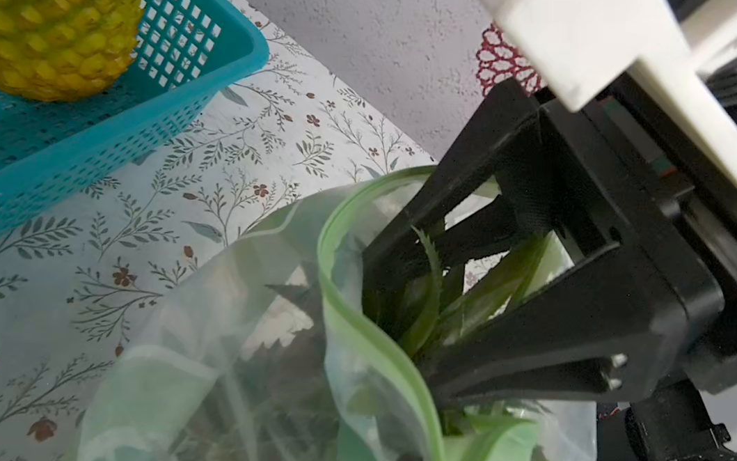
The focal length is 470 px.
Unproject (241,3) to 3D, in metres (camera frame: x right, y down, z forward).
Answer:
(-0.145, -0.253, 0.574)

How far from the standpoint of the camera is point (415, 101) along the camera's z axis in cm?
66.2

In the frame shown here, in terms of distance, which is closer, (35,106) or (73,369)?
(73,369)

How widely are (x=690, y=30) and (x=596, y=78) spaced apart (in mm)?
22

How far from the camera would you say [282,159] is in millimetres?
468

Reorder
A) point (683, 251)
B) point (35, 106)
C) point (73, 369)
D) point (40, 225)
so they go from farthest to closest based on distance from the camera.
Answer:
1. point (35, 106)
2. point (40, 225)
3. point (73, 369)
4. point (683, 251)

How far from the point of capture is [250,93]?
0.496 metres

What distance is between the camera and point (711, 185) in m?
0.107

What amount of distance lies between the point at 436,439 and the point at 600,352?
1.92 inches

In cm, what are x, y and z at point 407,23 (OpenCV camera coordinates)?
(5.4, -25.6, 60.6)

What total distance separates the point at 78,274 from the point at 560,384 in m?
0.318

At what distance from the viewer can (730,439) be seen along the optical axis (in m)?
0.354

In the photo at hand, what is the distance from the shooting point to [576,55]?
0.075 m

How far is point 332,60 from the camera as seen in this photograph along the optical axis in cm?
67.9

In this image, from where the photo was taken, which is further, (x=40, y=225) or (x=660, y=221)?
(x=40, y=225)

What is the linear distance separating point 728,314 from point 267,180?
39.0cm

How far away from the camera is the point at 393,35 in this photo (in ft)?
2.039

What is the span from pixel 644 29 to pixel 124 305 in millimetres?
343

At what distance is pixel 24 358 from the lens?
0.982ft

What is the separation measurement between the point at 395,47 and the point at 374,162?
0.631 feet

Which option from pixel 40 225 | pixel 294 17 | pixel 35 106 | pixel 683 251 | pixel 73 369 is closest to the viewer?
pixel 683 251

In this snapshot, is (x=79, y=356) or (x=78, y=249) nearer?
(x=79, y=356)

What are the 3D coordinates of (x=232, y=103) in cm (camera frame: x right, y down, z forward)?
(-12.8, -11.7, 47.6)
